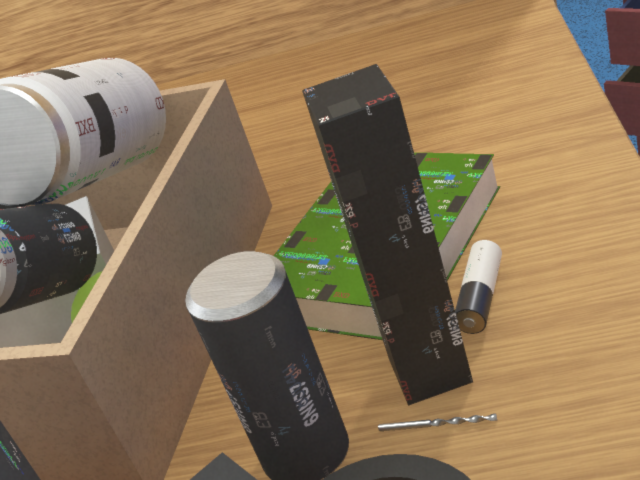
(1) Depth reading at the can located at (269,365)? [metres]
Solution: 0.468 m
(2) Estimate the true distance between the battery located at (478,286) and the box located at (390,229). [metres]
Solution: 0.129 m
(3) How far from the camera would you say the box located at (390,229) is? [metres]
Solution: 0.482 m
